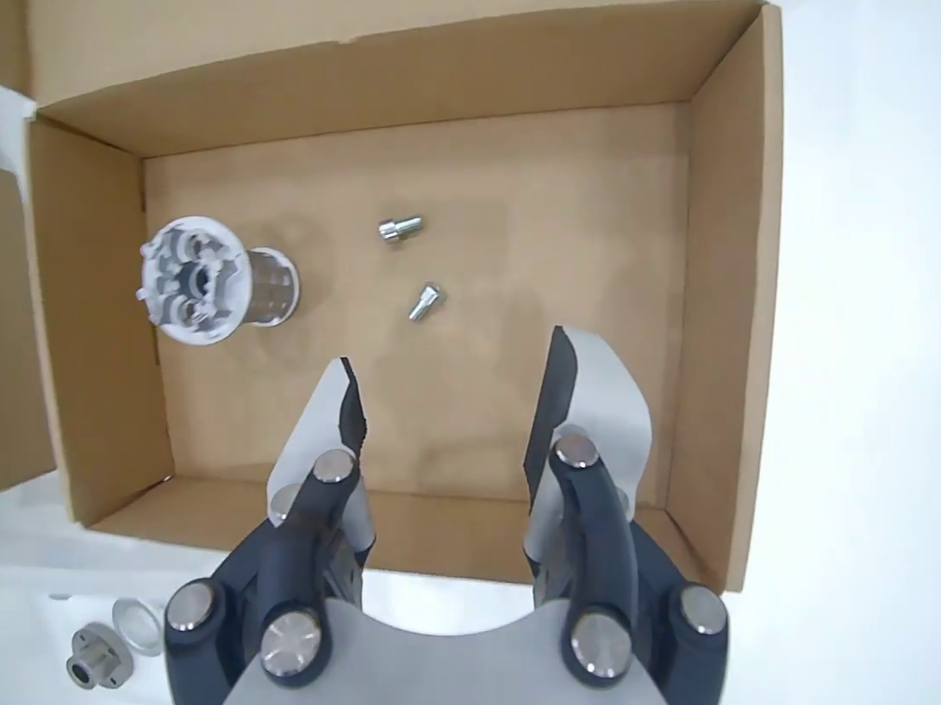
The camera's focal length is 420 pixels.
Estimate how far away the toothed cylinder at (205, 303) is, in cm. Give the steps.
Real size ≈ 5.6 cm
Endpoints: (186, 344), (238, 238)
Size in pixels = √((238 - 186)² + (344 - 238)²) = 118 px
Distance from the camera = focal length · real size / size in pixels = 420 · 5.6 / 118 = 19.9 cm
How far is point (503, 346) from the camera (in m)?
0.23
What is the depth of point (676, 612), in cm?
7.0
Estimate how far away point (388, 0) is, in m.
0.15
